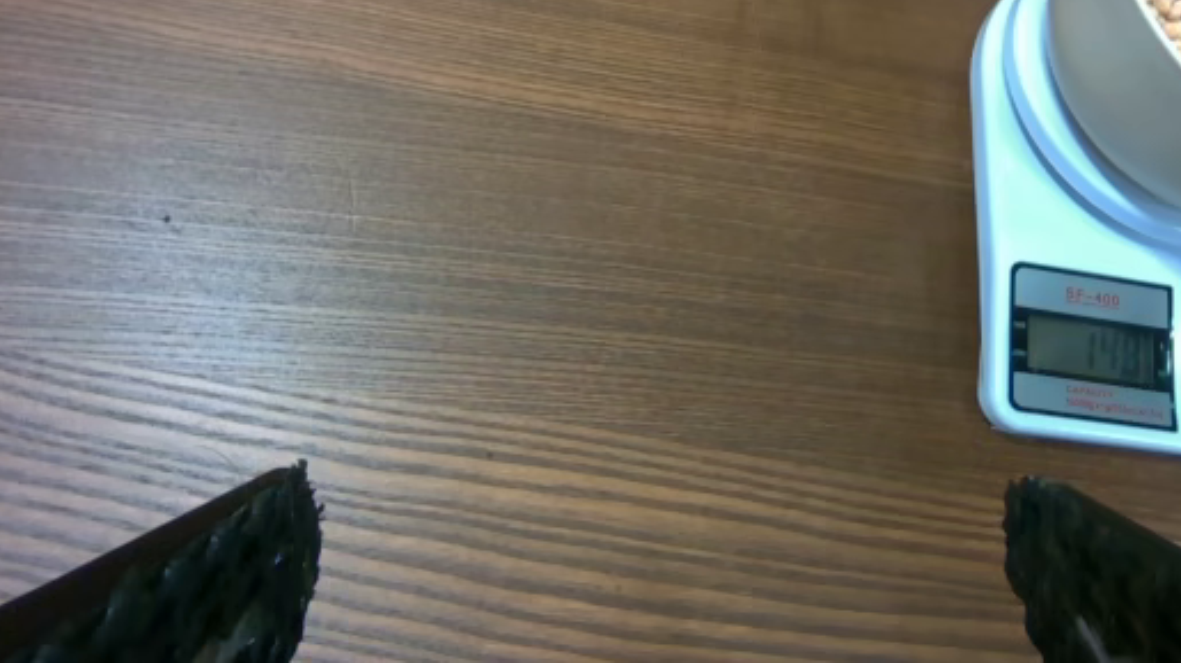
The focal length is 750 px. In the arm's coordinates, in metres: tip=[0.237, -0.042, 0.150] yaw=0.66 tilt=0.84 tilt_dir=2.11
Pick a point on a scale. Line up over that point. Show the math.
Scale: at (1166, 342)
Going straight down, the gripper lands at: (609, 533)
Gap right in the picture: about 0.206 m
Gap up in the picture: about 0.070 m
Picture right, in the arm's axes = (cos(yaw), sin(yaw)) = (cos(0.66), sin(0.66)) = (0.790, 0.613)
Picture up, in the arm's axes = (-sin(yaw), cos(yaw)) = (-0.613, 0.790)
Move = gap right * picture right + gap up * picture up = 0.206 * (0.790, 0.613) + 0.070 * (-0.613, 0.790) = (0.120, 0.182) m
New position = tip + move = (0.237, -0.042) + (0.120, 0.182) = (0.357, 0.140) m
Length of the move = sqrt(0.120^2 + 0.182^2) = 0.218 m
Lined up before the move (within 0.02 m)? 0.218 >= 0.02, so no
